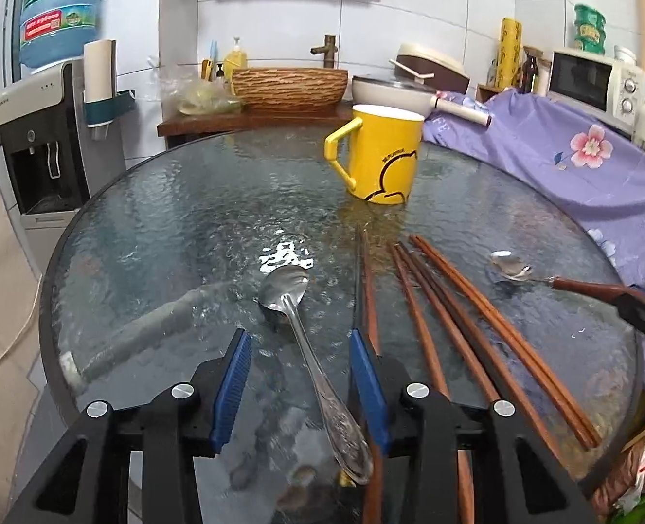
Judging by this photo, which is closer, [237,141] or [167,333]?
[167,333]

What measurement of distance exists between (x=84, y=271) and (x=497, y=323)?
1.141 feet

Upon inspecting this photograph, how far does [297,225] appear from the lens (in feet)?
0.950

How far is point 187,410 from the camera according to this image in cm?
6.8

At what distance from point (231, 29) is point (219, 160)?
935 millimetres

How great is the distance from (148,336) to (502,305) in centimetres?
27.0

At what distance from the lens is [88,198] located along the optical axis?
63.1cm

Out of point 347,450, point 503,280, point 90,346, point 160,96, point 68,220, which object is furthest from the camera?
point 160,96

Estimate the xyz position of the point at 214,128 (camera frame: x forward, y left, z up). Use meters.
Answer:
(0.751, 0.304, 0.383)

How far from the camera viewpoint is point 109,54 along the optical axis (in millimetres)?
454

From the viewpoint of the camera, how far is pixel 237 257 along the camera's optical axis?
24.3cm

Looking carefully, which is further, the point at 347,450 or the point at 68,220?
the point at 68,220

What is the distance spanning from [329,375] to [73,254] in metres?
0.273

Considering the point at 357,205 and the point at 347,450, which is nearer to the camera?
the point at 347,450

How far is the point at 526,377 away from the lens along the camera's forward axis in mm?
159

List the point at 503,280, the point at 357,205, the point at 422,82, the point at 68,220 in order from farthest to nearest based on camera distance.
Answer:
1. the point at 422,82
2. the point at 68,220
3. the point at 357,205
4. the point at 503,280

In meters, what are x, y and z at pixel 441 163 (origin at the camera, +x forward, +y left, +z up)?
(0.526, -0.234, 0.190)

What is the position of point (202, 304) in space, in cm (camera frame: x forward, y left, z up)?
(19.7, 8.4, -3.0)

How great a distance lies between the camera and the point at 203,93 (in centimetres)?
77.1

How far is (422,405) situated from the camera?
0.231 ft

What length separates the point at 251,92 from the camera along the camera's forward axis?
2.519 ft

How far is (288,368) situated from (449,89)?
1.164 metres

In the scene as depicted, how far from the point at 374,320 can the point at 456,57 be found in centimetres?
143.2
